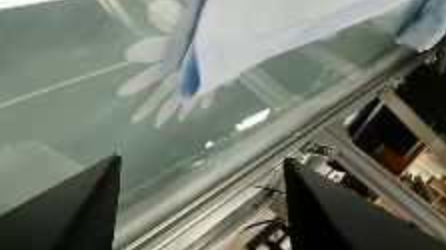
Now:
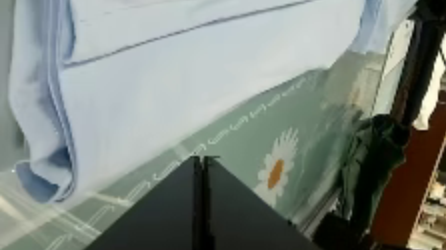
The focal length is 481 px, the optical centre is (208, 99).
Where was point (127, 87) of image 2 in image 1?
out of view
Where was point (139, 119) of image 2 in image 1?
out of view
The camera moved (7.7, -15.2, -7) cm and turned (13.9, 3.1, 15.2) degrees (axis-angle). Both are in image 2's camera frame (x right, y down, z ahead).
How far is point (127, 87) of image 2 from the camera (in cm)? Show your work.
Same point in image 1: out of view, so can't triangulate
Depth by eye ≈ 27.7 cm
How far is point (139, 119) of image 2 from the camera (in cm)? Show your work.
Same point in image 1: out of view, so can't triangulate
Depth by eye ≈ 29.7 cm
